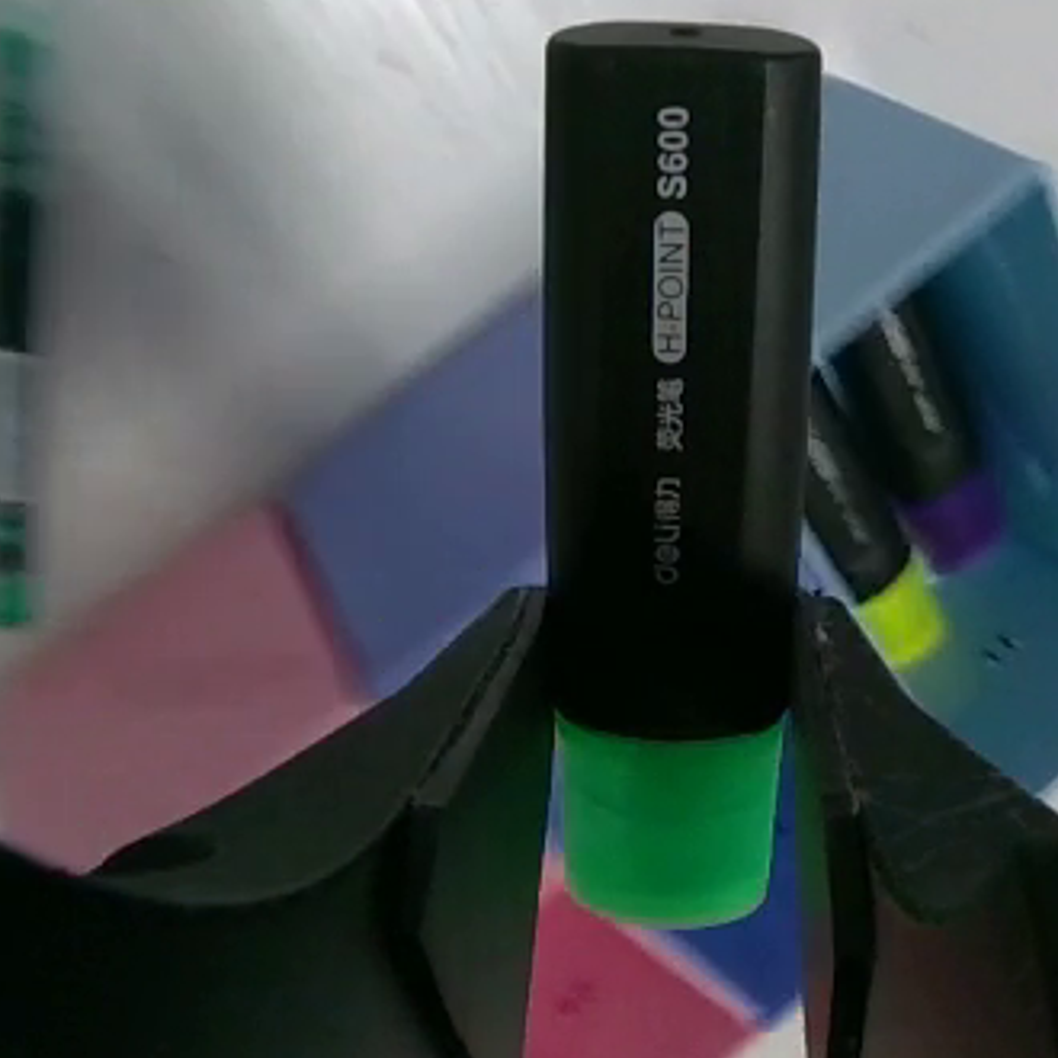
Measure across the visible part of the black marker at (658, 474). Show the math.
Physical span ≈ 2.5 cm
Opposite edges: (550, 473), (800, 476)
Span in pixels = √((800 − 550)² + (476 − 473)²) = 250 px
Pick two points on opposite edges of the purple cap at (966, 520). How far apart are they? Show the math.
Physical span ≈ 2.5 cm
Opposite edges: (917, 544), (1000, 504)
Span in pixels = √((1000 − 917)² + (544 − 504)²) = 92 px
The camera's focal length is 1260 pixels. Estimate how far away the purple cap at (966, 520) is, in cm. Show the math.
Depth = focal length × physical span / span in pixels = 1260 × 2.5 / 92 = 34.2 cm
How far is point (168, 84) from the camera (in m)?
0.213
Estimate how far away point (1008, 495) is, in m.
0.349
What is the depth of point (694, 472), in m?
0.121
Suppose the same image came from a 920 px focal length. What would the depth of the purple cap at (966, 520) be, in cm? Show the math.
Depth = focal length × physical span / span in pixels = 920 × 2.5 / 92 = 25.0 cm
